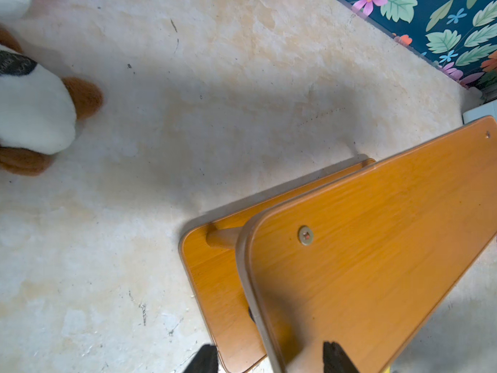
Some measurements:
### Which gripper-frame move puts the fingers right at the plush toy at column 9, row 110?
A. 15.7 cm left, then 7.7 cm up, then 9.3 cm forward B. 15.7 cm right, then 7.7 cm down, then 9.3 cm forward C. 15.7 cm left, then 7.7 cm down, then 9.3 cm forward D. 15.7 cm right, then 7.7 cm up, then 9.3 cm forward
A

